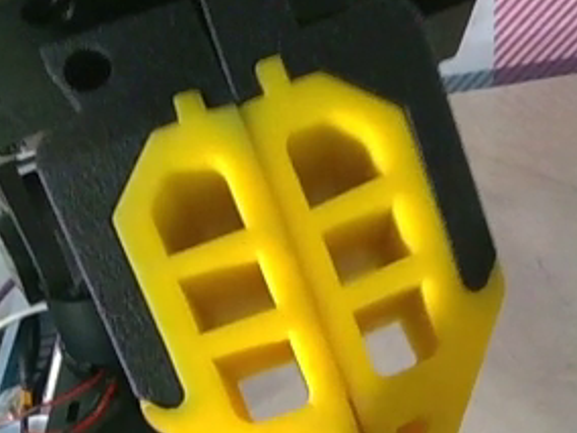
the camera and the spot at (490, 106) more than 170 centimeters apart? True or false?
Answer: False
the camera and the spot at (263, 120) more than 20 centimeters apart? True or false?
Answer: False
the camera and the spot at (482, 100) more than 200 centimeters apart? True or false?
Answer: False
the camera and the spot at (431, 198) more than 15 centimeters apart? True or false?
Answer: False
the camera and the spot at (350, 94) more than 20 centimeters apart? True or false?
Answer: False
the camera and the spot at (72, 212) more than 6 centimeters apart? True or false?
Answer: True
